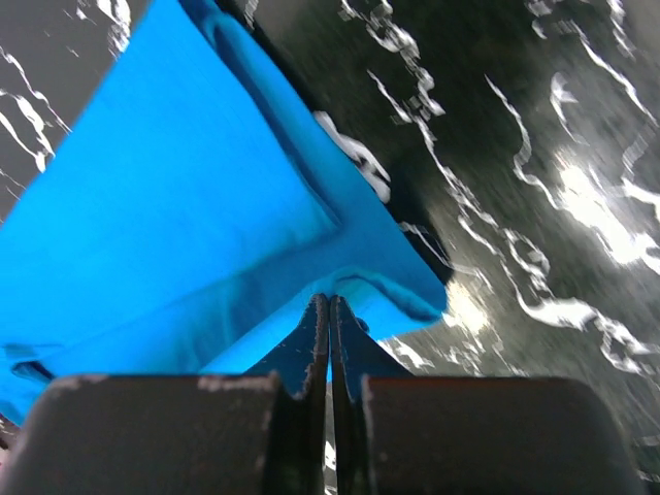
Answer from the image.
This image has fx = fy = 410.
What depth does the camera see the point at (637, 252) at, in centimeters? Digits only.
17.2
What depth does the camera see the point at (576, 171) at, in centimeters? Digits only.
16.5
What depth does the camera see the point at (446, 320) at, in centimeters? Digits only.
22.3
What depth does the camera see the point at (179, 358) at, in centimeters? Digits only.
32.4
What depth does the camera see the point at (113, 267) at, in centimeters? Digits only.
29.7
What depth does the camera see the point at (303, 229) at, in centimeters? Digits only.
21.9
